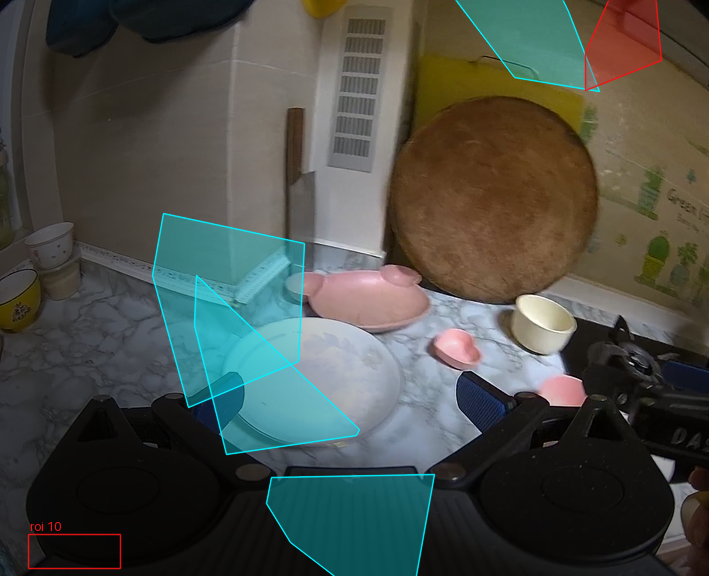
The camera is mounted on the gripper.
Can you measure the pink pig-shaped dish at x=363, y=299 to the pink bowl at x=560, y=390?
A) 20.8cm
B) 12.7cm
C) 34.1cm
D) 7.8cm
C

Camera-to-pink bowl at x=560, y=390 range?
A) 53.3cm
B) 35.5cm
B

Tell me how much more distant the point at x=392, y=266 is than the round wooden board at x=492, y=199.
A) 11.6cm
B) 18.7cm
A

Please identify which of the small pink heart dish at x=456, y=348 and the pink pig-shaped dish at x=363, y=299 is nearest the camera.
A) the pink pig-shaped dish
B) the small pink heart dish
B

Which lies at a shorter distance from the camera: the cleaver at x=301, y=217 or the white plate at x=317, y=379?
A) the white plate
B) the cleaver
A

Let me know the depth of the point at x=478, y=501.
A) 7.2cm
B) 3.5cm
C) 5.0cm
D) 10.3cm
C

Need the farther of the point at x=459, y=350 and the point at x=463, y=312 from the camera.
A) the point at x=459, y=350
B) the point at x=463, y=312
B

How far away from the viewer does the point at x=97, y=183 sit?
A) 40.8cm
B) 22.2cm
A

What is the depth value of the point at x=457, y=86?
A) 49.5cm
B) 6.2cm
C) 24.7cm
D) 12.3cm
A

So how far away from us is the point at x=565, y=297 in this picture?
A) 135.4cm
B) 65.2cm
B

